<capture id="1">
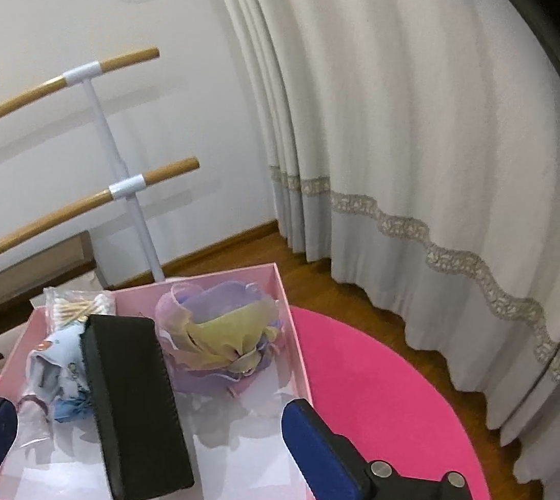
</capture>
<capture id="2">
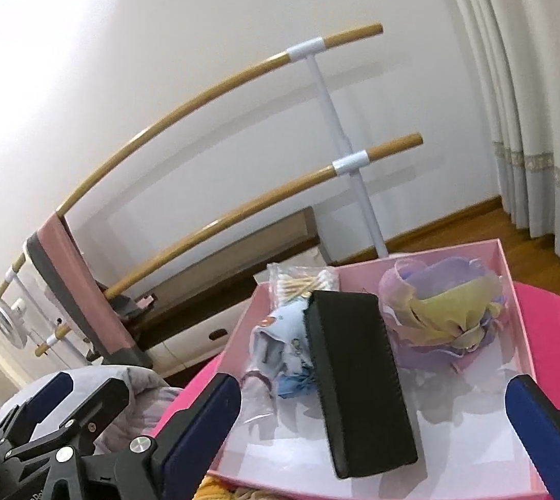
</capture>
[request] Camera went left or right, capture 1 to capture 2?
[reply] left
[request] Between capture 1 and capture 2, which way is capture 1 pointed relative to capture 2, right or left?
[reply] right
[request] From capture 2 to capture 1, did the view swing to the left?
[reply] no
